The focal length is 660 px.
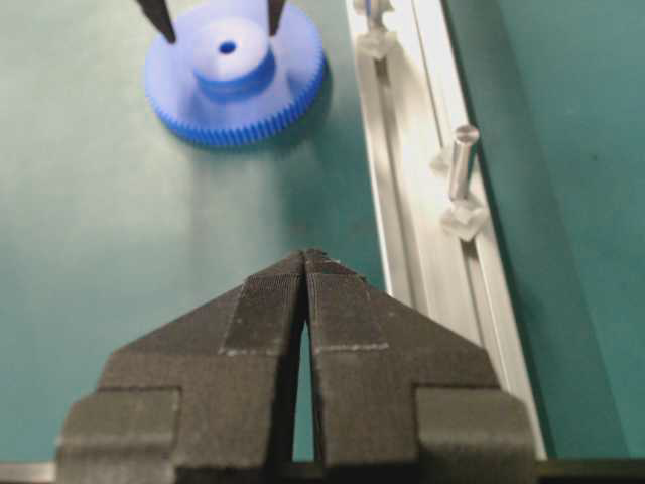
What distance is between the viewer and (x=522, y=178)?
0.378m

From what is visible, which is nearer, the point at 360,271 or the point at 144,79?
the point at 360,271

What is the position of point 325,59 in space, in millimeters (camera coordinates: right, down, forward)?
(4, -127, 436)

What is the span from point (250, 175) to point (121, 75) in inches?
5.21

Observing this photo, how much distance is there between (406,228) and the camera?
359 millimetres

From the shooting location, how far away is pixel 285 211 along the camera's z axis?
38.8 centimetres

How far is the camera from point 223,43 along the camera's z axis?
1.386 feet

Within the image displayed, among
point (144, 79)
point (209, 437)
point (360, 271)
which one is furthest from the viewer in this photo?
point (144, 79)

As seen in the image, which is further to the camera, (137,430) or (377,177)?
(377,177)

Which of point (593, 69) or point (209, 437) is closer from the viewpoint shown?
point (209, 437)

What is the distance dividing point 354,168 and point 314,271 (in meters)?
0.270

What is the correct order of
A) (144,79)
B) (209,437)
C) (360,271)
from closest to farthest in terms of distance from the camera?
(209,437) → (360,271) → (144,79)

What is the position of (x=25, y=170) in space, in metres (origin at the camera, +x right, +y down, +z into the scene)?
(-0.191, -0.053, 0.427)

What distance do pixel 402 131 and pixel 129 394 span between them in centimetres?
32.4

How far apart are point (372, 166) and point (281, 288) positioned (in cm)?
26.7

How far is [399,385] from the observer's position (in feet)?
0.271

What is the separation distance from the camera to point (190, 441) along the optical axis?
3.07 inches

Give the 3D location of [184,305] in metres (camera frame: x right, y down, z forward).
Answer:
(-0.075, 0.030, 0.369)

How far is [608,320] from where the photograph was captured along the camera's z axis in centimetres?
33.5

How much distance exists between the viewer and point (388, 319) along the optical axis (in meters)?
0.105

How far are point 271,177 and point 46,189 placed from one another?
0.146 meters

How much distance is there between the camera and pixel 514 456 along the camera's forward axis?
7.8 centimetres

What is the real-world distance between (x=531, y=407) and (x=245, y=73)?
252mm
